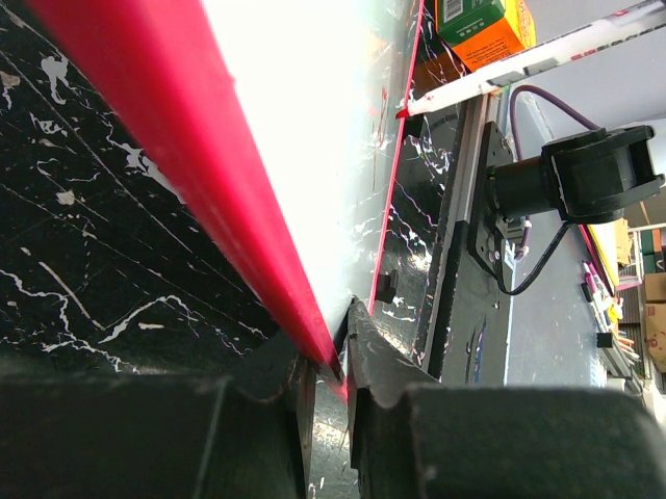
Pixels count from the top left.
How far from the camera would you say the point at [552, 410] is? Answer in a sentence. The range from the camera to the point at [552, 410] is 3.3cm.
How far from the camera would you say the point at [489, 375] is? Answer in a sentence. The range from the camera to the point at [489, 375] is 41.0cm.
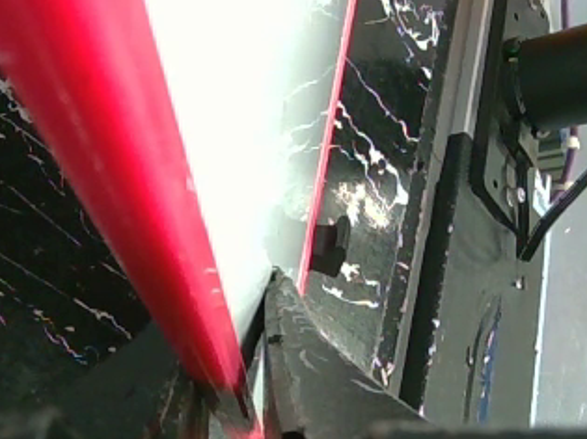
How far from the camera would you say the point at [125, 185] is? Answer in a sentence. The range from the camera to the point at [125, 185] is 5.5cm.
How far from the camera would you say the point at [71, 255] is? Answer in a sentence. The range from the camera to the point at [71, 255] is 21.6cm.
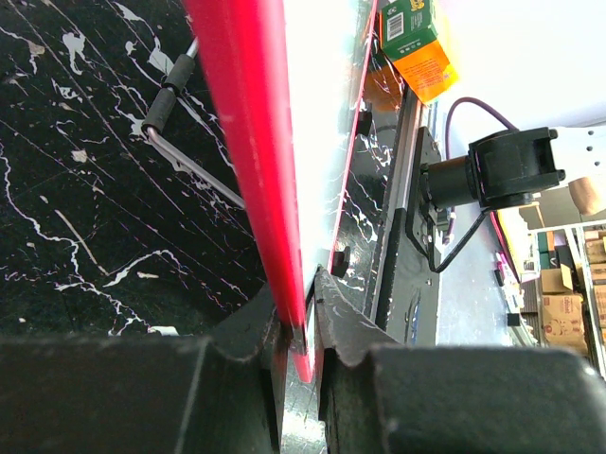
How far from the camera would you say the point at [392, 266] is? Answer in a sentence. The range from the camera to the point at [392, 266] is 39.6cm.
How far from the camera would you say the point at [224, 336] is? Answer in a sentence. The range from the camera to the point at [224, 336] is 8.3cm.
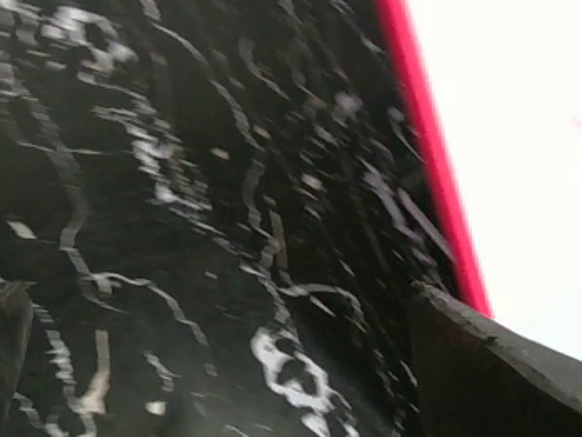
How far from the camera would you say the point at [459, 174] is? Answer in a sentence. The range from the camera to the point at [459, 174] is 20.7cm.
How far from the camera would you say the point at [532, 177] is? Answer in a sentence. The range from the camera to the point at [532, 177] is 23.3cm.
